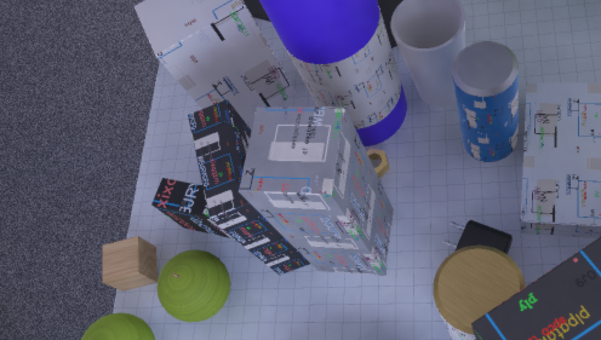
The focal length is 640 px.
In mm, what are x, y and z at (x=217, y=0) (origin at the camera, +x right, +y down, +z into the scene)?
(-75, -154, 592)

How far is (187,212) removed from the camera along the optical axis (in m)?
0.612

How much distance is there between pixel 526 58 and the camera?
649 millimetres

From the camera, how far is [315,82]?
0.565 metres

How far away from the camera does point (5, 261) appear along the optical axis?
192.0 centimetres

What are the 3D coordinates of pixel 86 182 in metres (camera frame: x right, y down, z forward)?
(-0.630, 0.036, 1.954)

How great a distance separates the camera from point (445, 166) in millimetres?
627

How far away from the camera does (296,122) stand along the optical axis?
454 millimetres

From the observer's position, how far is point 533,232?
1.870ft

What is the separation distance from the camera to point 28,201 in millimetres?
1988

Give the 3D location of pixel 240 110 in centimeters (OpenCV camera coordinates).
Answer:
(-6.4, -6.4, 69.8)

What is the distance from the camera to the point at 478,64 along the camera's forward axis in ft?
1.676
